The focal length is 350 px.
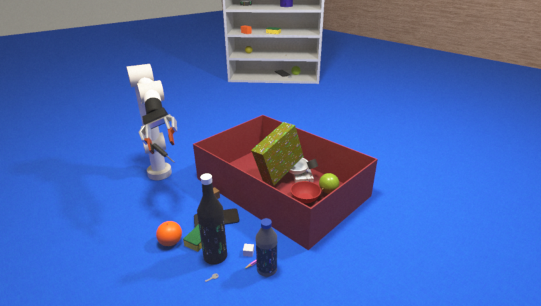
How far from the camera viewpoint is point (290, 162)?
1405 millimetres

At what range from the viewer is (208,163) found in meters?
1.37

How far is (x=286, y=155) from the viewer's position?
4.498 feet

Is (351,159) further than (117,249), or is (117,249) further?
(351,159)

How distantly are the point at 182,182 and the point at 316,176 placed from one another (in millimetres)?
568

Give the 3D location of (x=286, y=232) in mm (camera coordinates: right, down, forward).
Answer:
(55, 267, 1172)

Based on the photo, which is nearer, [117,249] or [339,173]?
[117,249]

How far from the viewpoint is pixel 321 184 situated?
1.33 metres

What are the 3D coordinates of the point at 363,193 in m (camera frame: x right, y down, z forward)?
(0.347, 0.151, 1.303)

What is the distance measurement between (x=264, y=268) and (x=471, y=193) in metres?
0.91

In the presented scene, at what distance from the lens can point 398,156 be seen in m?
1.64

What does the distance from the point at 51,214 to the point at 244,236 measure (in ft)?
2.39

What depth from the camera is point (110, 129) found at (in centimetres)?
191.7

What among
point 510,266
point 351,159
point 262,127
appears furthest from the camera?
point 262,127

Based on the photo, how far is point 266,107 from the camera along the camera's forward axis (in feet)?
7.13

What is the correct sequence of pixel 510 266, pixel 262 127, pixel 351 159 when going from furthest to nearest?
1. pixel 262 127
2. pixel 351 159
3. pixel 510 266

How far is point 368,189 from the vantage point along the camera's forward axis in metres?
1.32

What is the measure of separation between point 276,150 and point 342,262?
18.40 inches

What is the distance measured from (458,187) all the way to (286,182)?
0.70m

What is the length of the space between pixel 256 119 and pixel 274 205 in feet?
1.88

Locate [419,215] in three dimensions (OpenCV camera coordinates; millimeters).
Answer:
(543, 229, 1270)

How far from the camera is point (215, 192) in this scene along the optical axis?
52.91 inches
